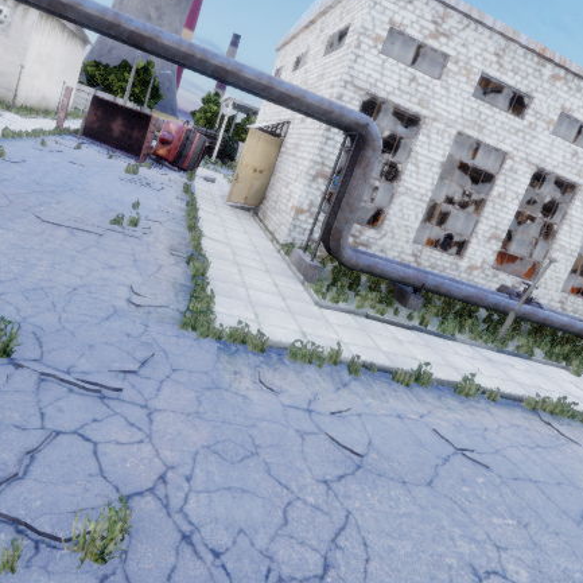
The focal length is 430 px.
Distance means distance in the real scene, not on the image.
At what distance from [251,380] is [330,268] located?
409 inches

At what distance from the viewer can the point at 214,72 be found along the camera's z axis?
35.6 feet

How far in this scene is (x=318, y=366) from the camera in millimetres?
8059

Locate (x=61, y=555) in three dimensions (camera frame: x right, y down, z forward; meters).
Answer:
(-1.71, 1.93, 3.47)

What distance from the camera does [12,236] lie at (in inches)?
345

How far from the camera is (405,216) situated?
18477mm

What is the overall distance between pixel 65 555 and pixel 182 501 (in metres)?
1.08

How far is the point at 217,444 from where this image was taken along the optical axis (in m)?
5.22

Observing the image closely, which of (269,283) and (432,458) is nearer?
(432,458)

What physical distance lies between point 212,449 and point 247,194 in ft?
60.4

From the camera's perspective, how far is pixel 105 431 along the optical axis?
479 cm

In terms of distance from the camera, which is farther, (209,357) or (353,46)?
(353,46)

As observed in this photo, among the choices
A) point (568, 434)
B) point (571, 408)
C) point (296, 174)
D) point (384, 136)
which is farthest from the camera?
point (384, 136)

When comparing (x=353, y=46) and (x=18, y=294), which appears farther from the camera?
(x=353, y=46)

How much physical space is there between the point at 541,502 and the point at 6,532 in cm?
658

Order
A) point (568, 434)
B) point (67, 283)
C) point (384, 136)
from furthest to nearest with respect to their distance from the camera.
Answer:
point (384, 136), point (568, 434), point (67, 283)

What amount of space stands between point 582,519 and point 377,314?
23.0 feet

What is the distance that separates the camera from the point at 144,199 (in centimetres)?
1674

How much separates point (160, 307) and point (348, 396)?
12.2 ft

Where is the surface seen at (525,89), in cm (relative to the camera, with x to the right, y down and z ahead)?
(1011, -873, 1760)

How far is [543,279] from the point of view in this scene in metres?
21.5

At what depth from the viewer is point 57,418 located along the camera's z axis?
4.72m

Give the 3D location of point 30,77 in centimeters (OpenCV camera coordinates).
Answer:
(-2059, -1694, 3208)
